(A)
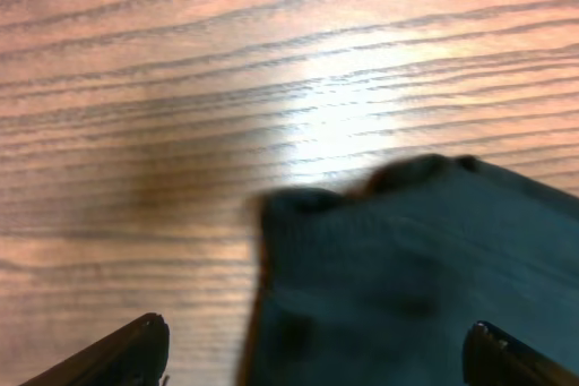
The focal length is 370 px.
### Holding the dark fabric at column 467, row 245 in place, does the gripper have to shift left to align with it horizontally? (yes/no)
No

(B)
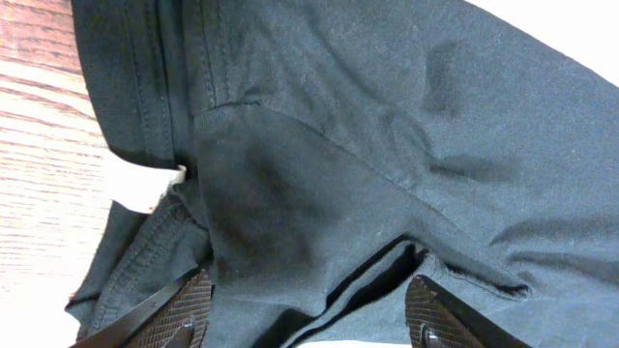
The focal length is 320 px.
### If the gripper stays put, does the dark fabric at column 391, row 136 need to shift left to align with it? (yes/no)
Yes

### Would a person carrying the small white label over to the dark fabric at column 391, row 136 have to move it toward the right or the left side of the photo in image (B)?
Right

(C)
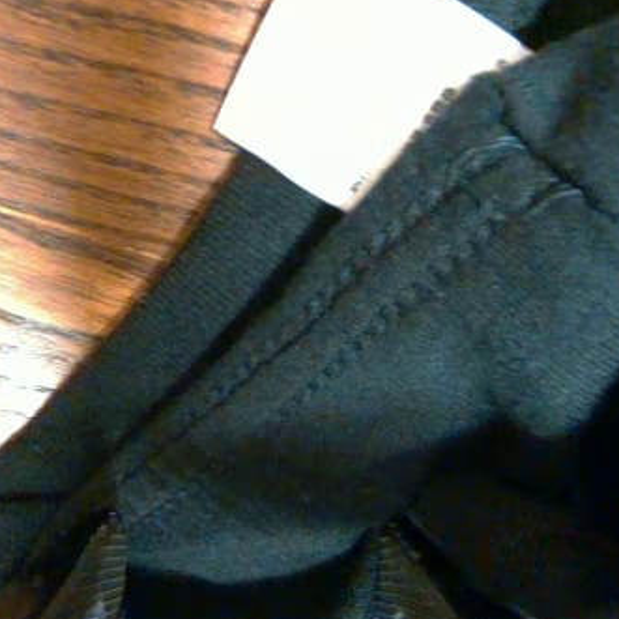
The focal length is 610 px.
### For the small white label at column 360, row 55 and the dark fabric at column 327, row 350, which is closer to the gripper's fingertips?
The dark fabric

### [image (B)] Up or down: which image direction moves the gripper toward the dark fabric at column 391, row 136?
Up

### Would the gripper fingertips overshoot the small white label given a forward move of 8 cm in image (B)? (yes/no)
Yes

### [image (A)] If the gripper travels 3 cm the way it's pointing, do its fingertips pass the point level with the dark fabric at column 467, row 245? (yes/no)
No

